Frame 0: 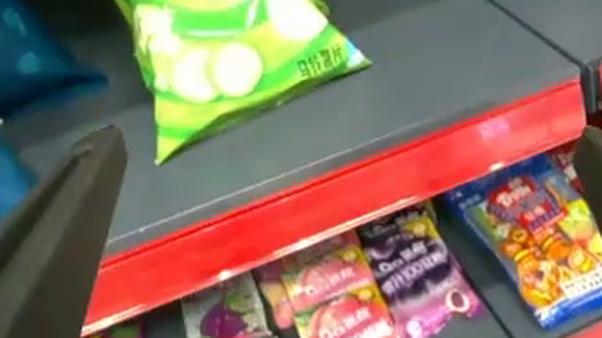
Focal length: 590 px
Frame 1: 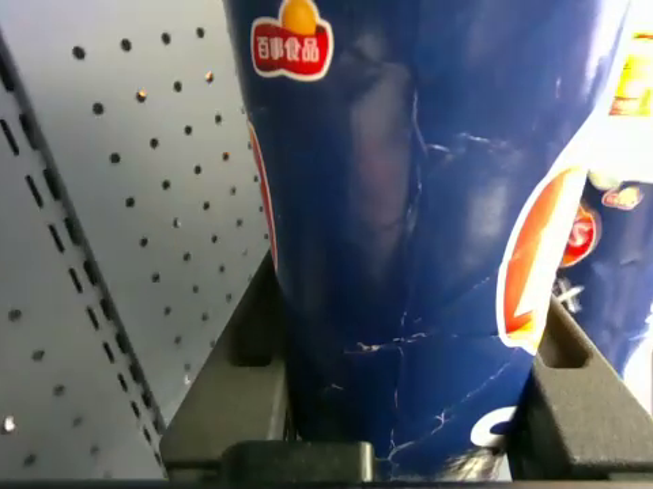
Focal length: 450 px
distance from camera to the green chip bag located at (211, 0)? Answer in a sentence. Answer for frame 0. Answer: The green chip bag located at (211, 0) is at a depth of 396mm.
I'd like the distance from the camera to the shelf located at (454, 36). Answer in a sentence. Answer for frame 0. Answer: The z-distance from the camera to the shelf located at (454, 36) is 462mm.
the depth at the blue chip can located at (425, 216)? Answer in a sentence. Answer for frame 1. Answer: Looking through the camera, the blue chip can located at (425, 216) is about 54mm away.
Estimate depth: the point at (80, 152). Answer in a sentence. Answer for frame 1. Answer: The point at (80, 152) is at a depth of 255mm.
